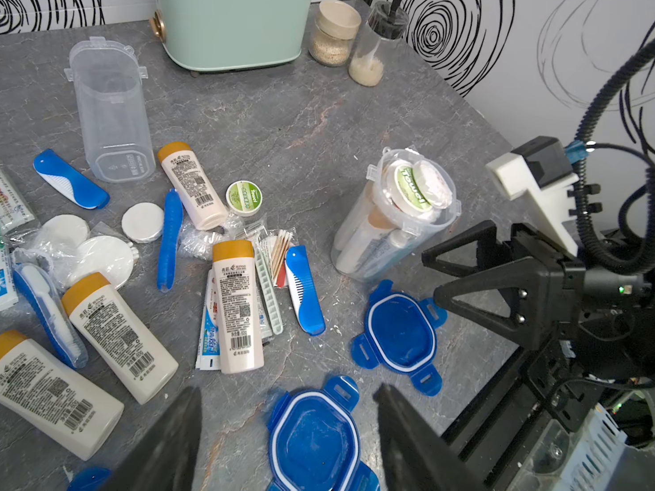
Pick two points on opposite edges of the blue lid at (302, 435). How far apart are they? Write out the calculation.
Actual size ~ 8.4 cm
Edge pixels: (269, 437), (358, 433)
Size in the image = sqrt((358 - 269)**2 + (437 - 433)**2) = 89 px
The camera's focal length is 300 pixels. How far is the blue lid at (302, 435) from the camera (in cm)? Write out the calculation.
Depth = focal length * actual size / size in the image = 300 * 8.4 / 89 = 28.3 cm
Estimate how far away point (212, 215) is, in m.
0.336
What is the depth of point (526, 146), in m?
0.246
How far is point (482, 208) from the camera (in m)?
0.478
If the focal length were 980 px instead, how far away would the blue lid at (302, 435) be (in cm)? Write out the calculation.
Depth = focal length * actual size / size in the image = 980 * 8.4 / 89 = 92.5 cm
